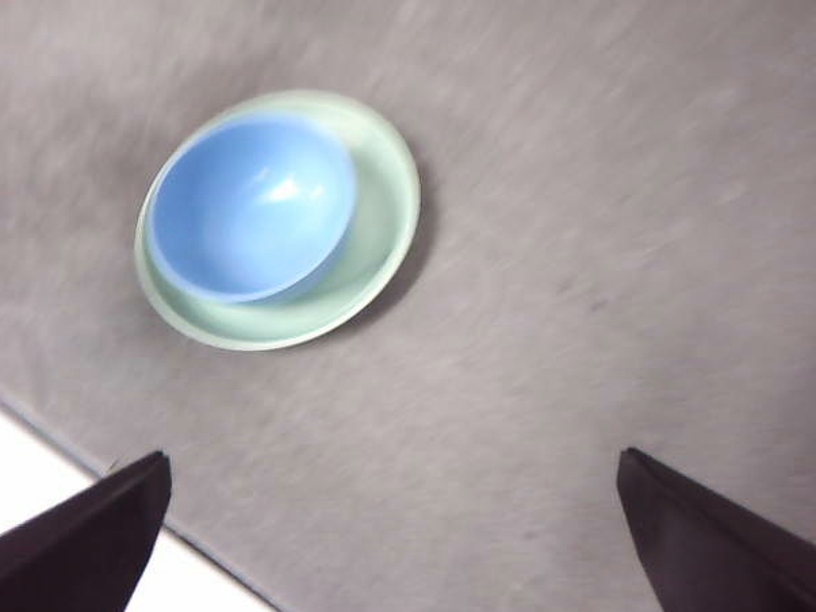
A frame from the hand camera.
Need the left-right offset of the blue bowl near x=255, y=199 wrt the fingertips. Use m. 0.100 meters to the left.
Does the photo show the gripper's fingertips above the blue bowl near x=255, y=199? No.
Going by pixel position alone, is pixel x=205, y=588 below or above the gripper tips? Below.
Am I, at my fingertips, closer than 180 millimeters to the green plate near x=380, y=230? No.
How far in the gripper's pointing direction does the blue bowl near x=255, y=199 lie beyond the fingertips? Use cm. 33.8 centimeters.
